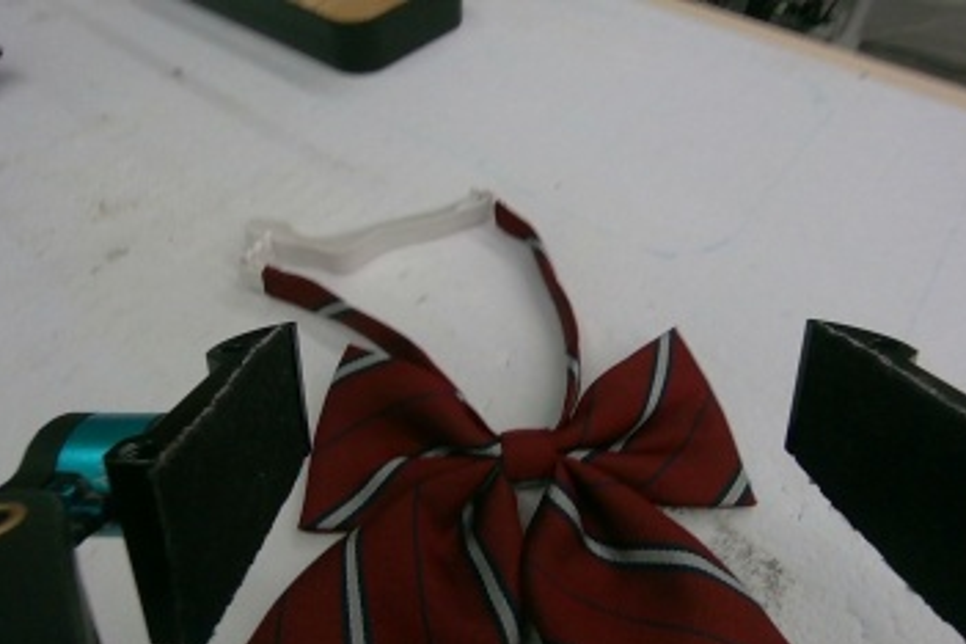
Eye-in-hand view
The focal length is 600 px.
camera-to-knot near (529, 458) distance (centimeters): 17
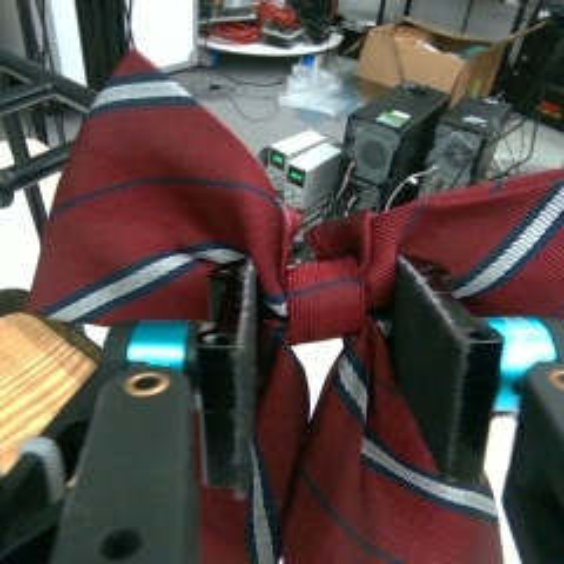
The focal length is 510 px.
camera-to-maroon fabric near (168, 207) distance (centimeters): 10
